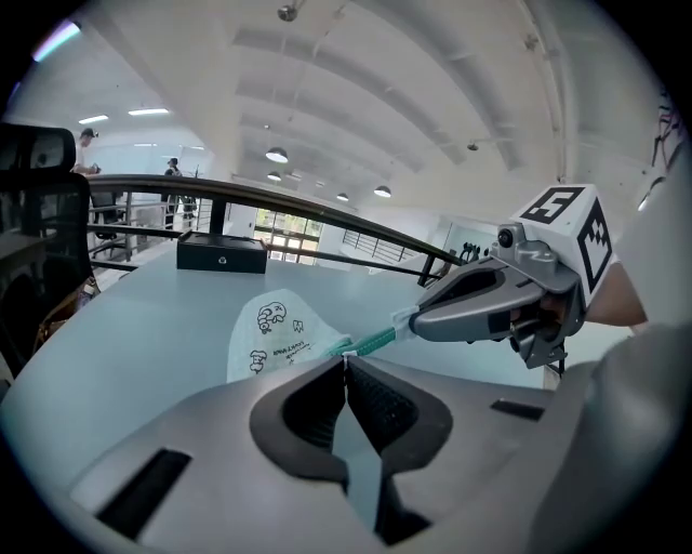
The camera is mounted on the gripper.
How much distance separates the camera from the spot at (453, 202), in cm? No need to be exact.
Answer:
Around 416 centimeters.
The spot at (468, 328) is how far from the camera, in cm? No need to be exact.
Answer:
Estimated at 10 centimeters.
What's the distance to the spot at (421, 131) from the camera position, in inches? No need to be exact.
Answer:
115 inches.
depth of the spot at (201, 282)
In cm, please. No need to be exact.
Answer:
I'd estimate 30 centimeters.
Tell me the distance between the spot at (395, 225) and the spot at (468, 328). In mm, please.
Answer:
Close to 6247 millimeters.
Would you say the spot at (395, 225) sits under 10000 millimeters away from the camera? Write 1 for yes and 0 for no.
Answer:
1
